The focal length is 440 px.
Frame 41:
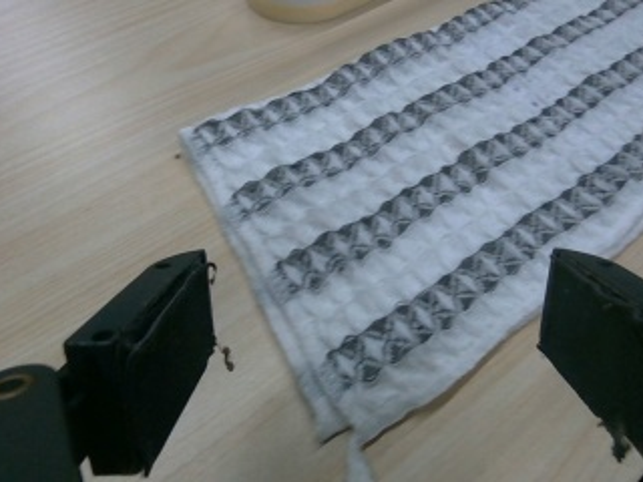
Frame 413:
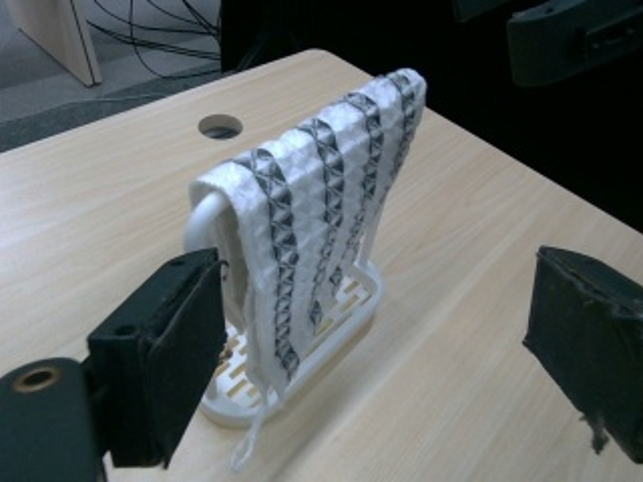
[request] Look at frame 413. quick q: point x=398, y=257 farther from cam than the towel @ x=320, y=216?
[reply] yes
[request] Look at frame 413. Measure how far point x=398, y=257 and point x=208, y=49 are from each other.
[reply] roughly 180.8 cm
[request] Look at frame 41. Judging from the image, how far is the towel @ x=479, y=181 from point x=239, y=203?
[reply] Close to 9.0 cm.
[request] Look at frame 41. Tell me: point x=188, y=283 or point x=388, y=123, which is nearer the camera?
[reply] Going with point x=188, y=283.
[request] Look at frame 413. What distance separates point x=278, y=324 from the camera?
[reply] Maybe 20.7 cm.
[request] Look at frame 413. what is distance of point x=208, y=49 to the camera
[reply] About 189.9 cm from the camera.
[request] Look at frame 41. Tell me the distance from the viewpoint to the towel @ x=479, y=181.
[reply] Roughly 16.2 cm.
